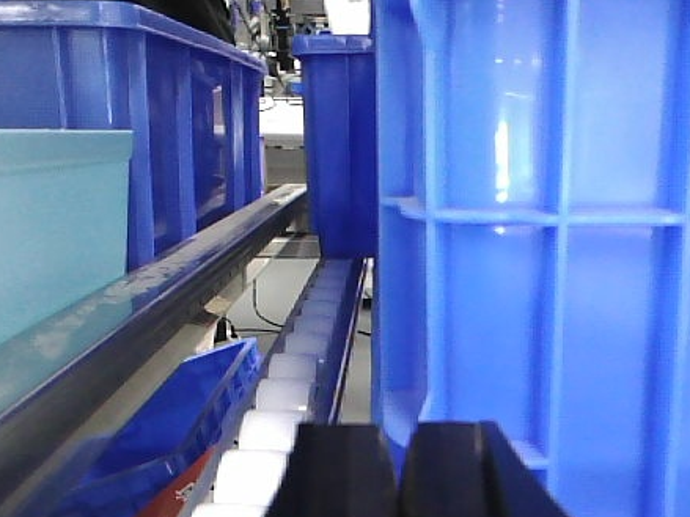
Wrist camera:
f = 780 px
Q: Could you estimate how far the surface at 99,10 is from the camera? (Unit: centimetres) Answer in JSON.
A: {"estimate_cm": 45.5}
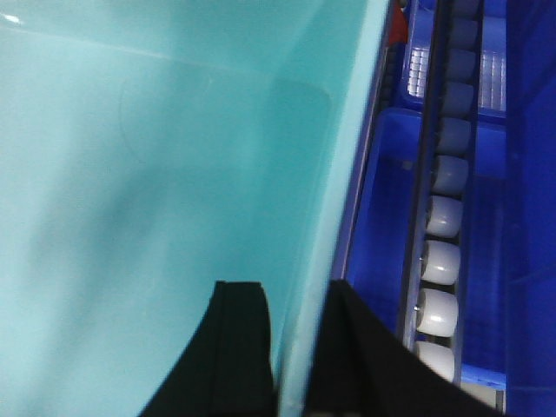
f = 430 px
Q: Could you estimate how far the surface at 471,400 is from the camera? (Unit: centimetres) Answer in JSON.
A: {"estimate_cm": 6.9}
